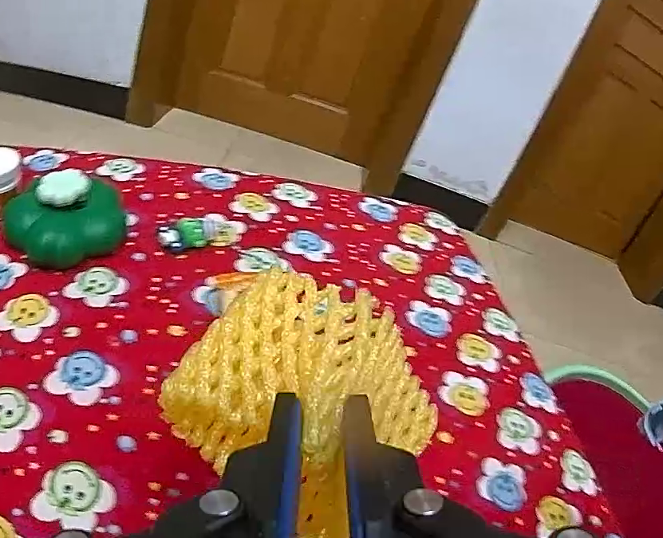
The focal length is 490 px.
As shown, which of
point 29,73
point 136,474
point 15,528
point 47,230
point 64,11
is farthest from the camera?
point 29,73

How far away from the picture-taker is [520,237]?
1.89 meters

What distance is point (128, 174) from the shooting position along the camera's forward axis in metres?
0.40

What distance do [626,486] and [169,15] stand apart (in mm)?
1680

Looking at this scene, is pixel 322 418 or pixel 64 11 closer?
pixel 322 418

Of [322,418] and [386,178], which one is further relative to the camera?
[386,178]

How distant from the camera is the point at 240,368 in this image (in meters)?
0.12

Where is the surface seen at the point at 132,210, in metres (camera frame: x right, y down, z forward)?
(-0.156, -0.047, 0.363)

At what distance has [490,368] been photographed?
1.159 ft

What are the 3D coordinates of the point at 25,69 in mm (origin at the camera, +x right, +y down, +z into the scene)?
(-1130, -748, 1453)

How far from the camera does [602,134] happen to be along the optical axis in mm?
1706

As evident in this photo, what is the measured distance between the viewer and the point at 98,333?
0.882 ft

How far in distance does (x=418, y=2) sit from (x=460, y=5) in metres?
0.23

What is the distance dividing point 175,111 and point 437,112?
38.14 inches

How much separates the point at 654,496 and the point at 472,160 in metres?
1.35

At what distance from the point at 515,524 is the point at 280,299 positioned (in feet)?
0.74

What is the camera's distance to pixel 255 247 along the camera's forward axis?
0.38m

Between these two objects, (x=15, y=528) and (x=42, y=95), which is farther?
(x=42, y=95)

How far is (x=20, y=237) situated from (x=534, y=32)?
4.906 ft

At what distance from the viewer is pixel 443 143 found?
1.57 m

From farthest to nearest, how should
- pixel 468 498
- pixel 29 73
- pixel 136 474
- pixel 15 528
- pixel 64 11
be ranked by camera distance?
1. pixel 29 73
2. pixel 64 11
3. pixel 468 498
4. pixel 136 474
5. pixel 15 528

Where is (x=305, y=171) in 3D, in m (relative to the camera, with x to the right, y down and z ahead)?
(-0.089, -0.341, 1.696)

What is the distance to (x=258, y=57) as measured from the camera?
163.0cm
